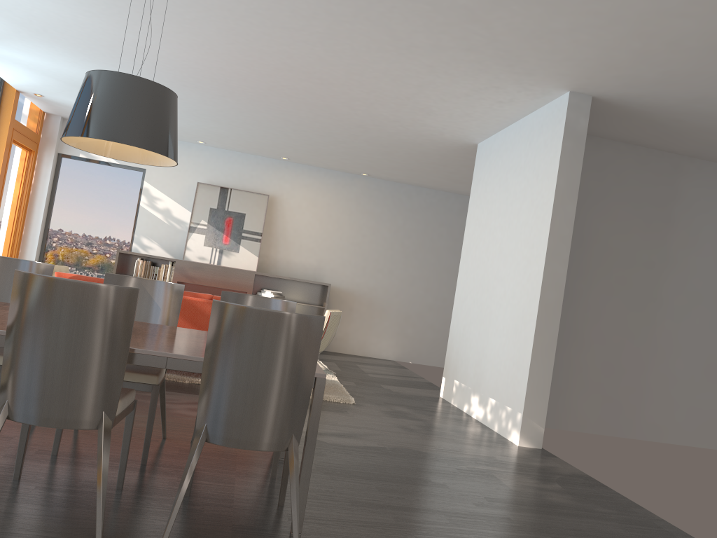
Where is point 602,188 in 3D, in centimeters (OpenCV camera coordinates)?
(263, -80, 668)

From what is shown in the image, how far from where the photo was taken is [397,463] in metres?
4.17

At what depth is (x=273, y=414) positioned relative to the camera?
253 cm

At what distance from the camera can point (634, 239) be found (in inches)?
265

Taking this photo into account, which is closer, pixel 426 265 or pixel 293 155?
pixel 293 155

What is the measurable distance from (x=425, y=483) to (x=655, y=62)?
138 inches

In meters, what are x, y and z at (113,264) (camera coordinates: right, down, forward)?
(-4.07, 0.01, 10.33)

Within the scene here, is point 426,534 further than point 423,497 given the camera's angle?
No

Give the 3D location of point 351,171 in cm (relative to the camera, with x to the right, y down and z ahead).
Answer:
(-13, -160, 1082)

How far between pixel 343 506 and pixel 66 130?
2.30 m

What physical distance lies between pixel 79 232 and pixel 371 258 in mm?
4913

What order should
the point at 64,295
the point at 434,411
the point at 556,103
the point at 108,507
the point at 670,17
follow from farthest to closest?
the point at 434,411, the point at 556,103, the point at 670,17, the point at 108,507, the point at 64,295

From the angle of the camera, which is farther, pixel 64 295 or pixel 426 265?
pixel 426 265

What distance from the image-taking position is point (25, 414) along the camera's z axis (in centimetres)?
240

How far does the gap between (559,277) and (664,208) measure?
2.21 meters

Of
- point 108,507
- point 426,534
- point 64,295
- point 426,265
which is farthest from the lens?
point 426,265

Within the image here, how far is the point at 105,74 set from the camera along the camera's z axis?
2.96 m

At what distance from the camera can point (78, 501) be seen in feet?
8.87

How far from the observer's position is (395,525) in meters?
3.02

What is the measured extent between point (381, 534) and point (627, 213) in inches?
200

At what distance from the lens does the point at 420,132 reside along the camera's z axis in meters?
7.62

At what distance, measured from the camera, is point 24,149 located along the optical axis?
9.62m

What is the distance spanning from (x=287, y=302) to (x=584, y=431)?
4.15m
